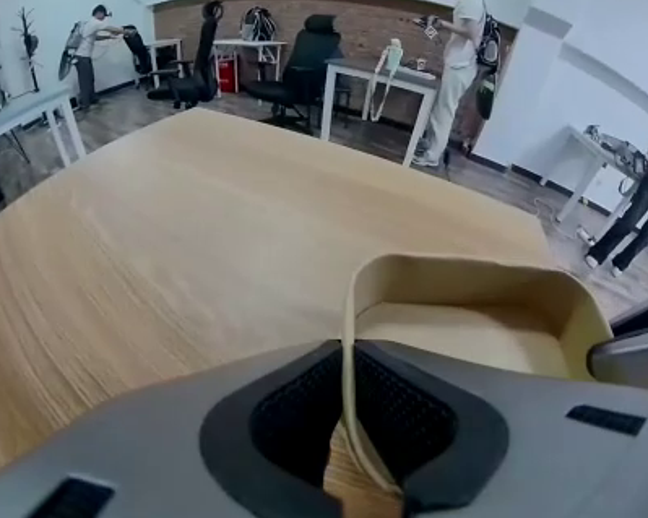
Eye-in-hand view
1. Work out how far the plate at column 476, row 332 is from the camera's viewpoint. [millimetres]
142 millimetres
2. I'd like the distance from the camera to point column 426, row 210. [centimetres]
30.6 centimetres
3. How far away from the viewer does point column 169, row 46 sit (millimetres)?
2692 millimetres
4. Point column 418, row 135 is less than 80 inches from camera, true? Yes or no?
Yes
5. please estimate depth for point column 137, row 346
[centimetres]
16.7 centimetres
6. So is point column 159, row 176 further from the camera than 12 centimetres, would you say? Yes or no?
Yes
